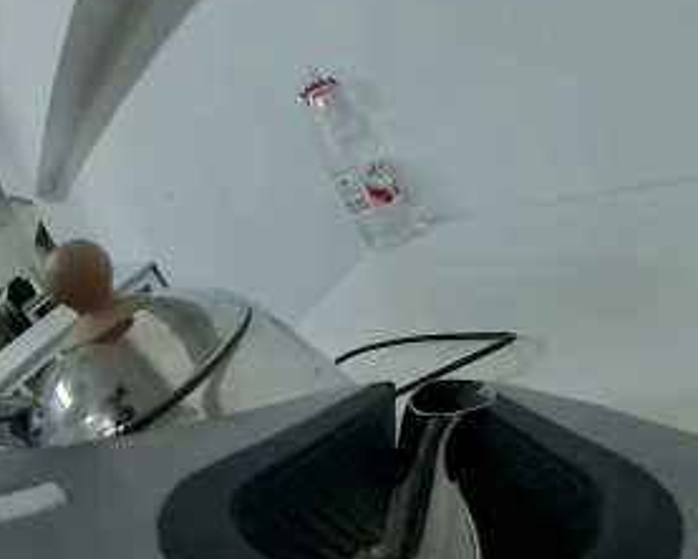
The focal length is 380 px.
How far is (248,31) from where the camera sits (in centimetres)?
62.5

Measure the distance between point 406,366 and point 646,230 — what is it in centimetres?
30.8

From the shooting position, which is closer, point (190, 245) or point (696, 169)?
point (696, 169)

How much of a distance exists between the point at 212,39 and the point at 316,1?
30.1 cm

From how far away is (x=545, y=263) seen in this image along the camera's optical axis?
0.403 metres

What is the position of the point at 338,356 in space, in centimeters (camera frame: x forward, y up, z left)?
(48.6, -9.6, 1.4)

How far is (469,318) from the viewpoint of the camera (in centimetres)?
40.9

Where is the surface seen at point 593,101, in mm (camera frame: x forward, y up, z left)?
(367, 212, -296)

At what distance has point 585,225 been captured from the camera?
1.340ft

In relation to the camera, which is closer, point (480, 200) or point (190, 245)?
point (480, 200)

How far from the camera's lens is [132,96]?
1.039 m

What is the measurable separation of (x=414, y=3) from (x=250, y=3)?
338 mm

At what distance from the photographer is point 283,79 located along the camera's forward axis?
0.646m

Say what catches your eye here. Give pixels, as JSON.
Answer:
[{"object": "thin spout", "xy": [429, 477]}, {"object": "domed kettle lid", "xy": [147, 356]}]

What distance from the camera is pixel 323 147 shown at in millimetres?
649

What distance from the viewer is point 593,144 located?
0.400m

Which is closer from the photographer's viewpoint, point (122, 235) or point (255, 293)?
point (255, 293)

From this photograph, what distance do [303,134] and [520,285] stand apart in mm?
502
